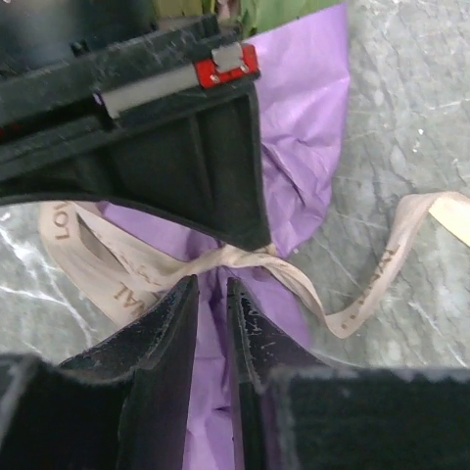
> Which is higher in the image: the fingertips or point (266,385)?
In the image, the fingertips appear higher than point (266,385).
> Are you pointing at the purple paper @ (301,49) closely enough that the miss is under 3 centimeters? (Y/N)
N
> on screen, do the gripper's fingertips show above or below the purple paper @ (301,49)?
In the image, the gripper's fingertips are below the purple paper @ (301,49).
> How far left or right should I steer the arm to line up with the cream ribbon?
Something like 5.5 centimeters left.
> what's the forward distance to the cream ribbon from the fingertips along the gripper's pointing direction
The cream ribbon is 5.4 centimeters ahead.
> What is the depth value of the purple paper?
Approximately 20.6 centimeters.
